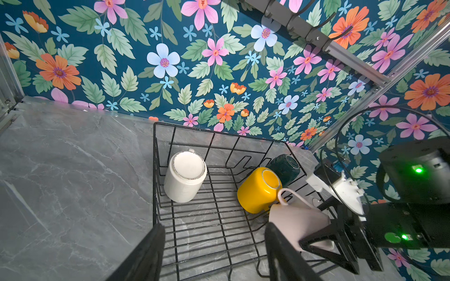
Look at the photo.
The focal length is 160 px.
How much is the width of the white mug @ (x=186, y=170)?
7.6 cm
The white mug @ (x=186, y=170) and the yellow mug @ (x=256, y=191): which of them is farther from the lens?
the yellow mug
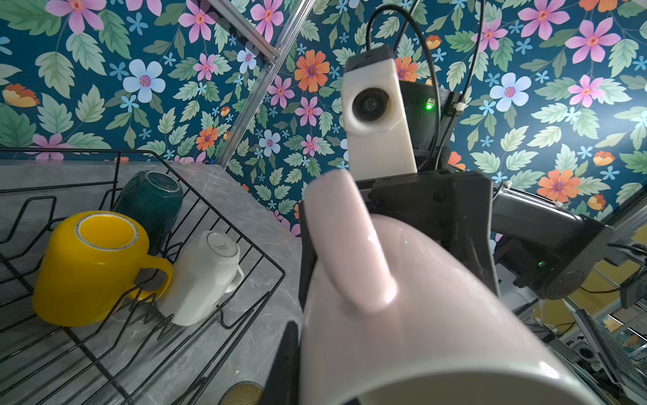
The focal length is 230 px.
The yellow mug @ (x=95, y=258) and the white mug @ (x=207, y=270): which of them is farther from the lens?
the white mug
